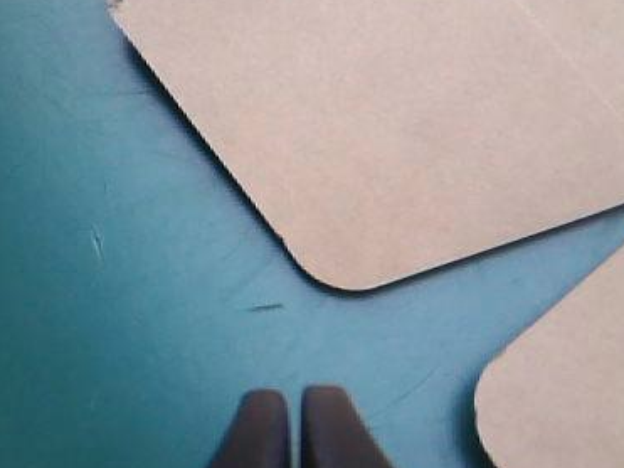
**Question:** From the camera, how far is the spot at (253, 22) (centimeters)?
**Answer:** Approximately 25.1 cm.

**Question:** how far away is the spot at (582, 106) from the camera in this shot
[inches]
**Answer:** Estimated at 9.6 in.

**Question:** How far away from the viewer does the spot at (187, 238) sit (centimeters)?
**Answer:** The spot at (187, 238) sits about 23.1 cm away.

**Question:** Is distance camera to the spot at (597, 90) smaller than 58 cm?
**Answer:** Yep

